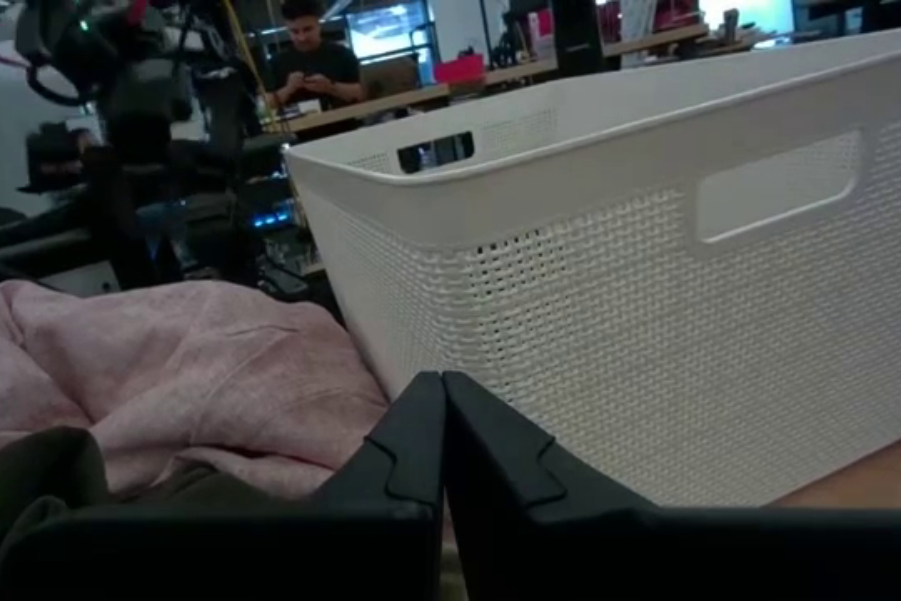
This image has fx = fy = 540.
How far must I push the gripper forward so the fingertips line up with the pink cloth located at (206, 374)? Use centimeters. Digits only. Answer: 21.8
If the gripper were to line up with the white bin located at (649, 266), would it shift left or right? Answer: right
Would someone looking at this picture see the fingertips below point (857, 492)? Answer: no
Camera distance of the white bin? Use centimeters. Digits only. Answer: 19.7
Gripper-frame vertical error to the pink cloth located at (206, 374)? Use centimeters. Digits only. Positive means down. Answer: 11.3
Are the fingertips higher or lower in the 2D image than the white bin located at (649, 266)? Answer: lower
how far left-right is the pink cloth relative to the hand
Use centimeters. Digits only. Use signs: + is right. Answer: -13.1
